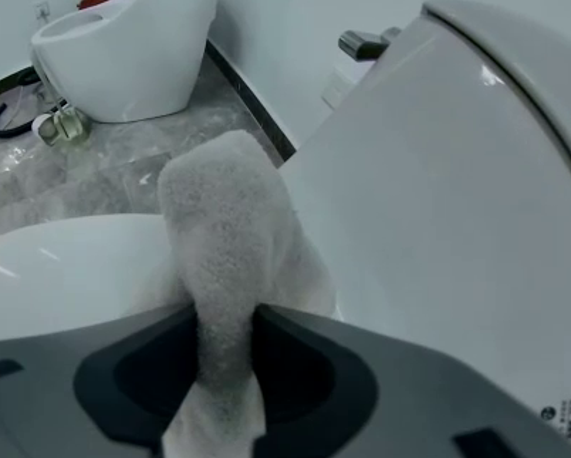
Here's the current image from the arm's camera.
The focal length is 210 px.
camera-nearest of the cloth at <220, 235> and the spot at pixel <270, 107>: the cloth at <220, 235>
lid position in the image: <40, 263>
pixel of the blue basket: not in this picture
